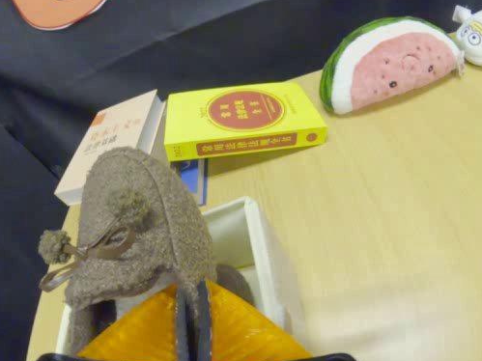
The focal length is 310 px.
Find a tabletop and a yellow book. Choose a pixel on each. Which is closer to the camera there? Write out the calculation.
Tabletop: at (447, 239), depth ≈ 27.6 cm
Yellow book: at (246, 120), depth ≈ 52.1 cm
Comparison: 27.6 < 52.1
Closer: tabletop
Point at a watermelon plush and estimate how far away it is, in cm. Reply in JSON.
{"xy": [390, 62], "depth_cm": 45.6}
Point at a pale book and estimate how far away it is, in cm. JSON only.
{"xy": [112, 140], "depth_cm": 58.3}
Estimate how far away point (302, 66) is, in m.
0.789
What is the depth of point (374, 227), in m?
0.345
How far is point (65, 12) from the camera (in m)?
0.680
